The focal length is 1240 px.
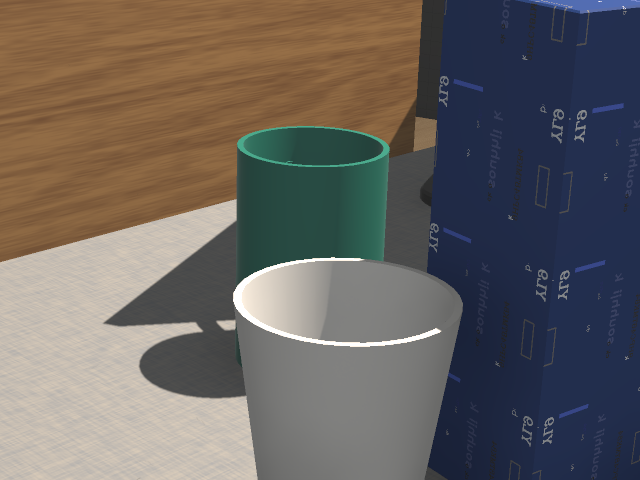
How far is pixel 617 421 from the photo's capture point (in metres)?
0.513

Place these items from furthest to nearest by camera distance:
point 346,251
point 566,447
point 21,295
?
point 21,295 > point 346,251 > point 566,447

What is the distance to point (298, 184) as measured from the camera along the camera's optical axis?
57.9 cm

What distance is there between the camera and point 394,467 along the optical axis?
46.0 centimetres

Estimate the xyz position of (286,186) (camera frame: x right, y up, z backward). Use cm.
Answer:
(-1.6, 2.5, -58.1)

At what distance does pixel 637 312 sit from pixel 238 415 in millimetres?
194

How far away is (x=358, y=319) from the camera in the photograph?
20.18 inches

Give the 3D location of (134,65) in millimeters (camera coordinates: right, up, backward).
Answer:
(-156, 147, -1048)

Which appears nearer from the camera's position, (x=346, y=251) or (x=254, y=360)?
(x=254, y=360)

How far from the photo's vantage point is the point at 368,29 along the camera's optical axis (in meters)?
1.248

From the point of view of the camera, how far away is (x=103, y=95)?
1.033 m

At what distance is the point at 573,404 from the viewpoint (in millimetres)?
491

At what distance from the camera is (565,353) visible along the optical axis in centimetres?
47.9

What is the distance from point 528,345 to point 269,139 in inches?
8.35

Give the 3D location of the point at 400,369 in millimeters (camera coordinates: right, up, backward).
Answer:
(28, -46, -439)

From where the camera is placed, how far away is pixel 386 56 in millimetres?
1279

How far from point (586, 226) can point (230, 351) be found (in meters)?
0.245

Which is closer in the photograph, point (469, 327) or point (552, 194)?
point (552, 194)

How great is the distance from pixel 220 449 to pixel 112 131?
546 mm

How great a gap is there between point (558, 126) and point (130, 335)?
30.2cm

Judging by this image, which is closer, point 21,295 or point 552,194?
point 552,194

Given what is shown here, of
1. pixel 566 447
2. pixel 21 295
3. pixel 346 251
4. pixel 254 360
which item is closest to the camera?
pixel 254 360

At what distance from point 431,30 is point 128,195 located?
278.5 cm
